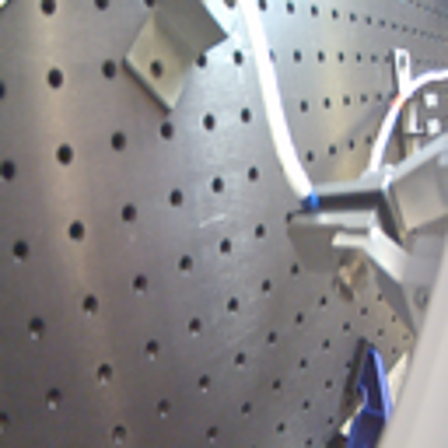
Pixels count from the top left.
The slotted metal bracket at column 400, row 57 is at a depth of 30.6 cm.
